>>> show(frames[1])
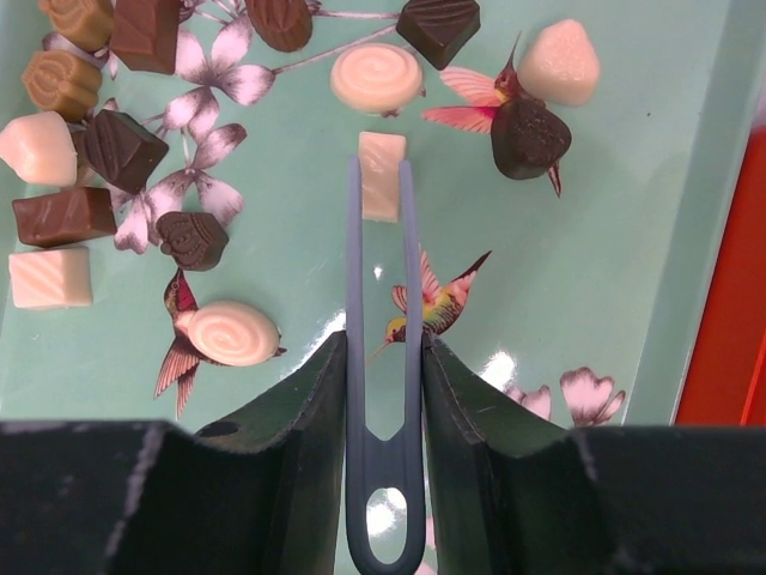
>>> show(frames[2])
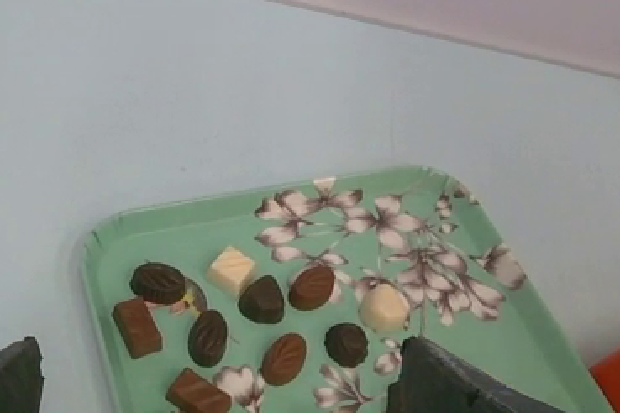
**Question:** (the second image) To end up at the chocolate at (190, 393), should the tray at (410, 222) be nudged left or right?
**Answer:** Left.

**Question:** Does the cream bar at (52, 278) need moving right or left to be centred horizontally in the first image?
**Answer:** Right.

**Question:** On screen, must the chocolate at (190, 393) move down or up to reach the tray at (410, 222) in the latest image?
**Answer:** Up.

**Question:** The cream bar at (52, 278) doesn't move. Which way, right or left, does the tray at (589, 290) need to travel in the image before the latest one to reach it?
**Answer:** Left.

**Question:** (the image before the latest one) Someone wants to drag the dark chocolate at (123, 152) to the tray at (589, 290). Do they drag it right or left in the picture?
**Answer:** Right.

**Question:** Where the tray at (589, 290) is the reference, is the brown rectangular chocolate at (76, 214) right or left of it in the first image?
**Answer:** Left.

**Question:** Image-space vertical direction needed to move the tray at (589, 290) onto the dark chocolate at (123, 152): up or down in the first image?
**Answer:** Up.

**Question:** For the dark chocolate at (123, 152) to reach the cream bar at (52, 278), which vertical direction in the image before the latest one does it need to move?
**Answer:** Down.

